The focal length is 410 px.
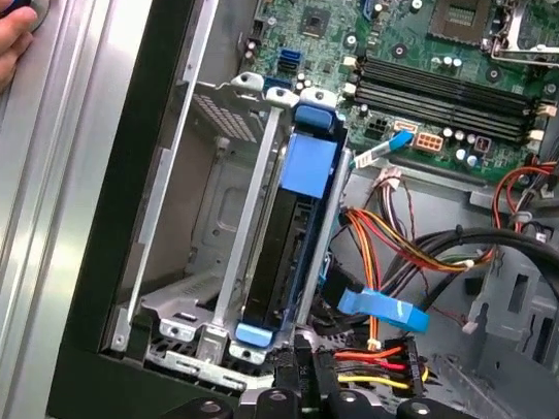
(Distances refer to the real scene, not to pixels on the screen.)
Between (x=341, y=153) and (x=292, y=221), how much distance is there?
0.040 metres

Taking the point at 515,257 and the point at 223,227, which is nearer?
the point at 515,257

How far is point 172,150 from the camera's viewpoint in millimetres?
184

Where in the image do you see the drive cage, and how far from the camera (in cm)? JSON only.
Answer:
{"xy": [209, 205], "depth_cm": 34.7}

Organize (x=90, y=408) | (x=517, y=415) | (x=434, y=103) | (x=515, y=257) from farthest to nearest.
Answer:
1. (x=434, y=103)
2. (x=515, y=257)
3. (x=517, y=415)
4. (x=90, y=408)

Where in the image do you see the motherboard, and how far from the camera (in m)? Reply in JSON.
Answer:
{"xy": [438, 61], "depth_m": 0.323}

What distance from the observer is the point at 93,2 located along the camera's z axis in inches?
14.39

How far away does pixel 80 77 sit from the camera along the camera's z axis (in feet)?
1.195

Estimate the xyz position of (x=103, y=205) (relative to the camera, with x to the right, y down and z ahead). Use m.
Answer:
(-0.078, -0.002, 0.178)

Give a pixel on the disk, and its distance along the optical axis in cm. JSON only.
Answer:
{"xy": [278, 252], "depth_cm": 19.3}

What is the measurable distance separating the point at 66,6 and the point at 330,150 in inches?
12.62

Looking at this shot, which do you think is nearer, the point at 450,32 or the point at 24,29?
the point at 450,32

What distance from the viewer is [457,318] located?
1.077 ft

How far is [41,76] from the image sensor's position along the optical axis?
0.366m

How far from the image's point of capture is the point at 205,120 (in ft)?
0.909

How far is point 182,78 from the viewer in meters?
0.183

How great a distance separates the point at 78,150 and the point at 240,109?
20.6cm

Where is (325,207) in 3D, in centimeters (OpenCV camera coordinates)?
(2.2, -0.1, 19.7)

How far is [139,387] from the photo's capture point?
175 millimetres

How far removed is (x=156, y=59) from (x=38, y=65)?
0.258 metres
